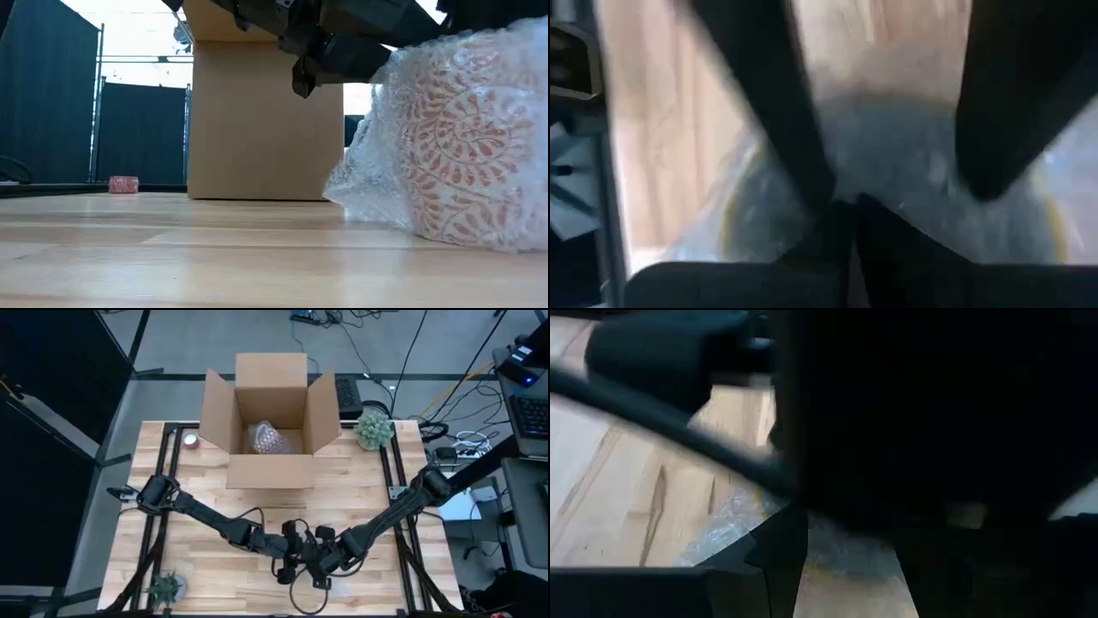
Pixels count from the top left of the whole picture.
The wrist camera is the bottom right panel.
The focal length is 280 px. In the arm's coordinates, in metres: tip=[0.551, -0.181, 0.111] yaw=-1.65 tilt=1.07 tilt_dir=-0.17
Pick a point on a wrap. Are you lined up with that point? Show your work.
Wrap: at (735, 523)
Spot straight below the gripper: (851, 516)
Error right in the image: about -0.064 m
Error up in the image: about 0.049 m, after correcting for the viewing angle (in raw pixels, the point is below the landing spot)
Image right, in the arm's axes = (cos(yaw), sin(yaw)) = (cos(-1.65), sin(-1.65)) = (-0.079, -0.997)
Image up, in the arm's axes = (-sin(yaw), cos(yaw)) = (0.997, -0.079)
Move = error right * image right + error up * image up = -0.064 * (-0.079, -0.997) + 0.049 * (0.997, -0.079) = (0.054, 0.060) m
Goal = tip + move = (0.551, -0.181) + (0.054, 0.060) = (0.605, -0.121) m
Distance to move = sqrt(0.054^2 + 0.060^2) = 0.081 m
Lined up (within 0.02 m)? 0.081 >= 0.02, so no
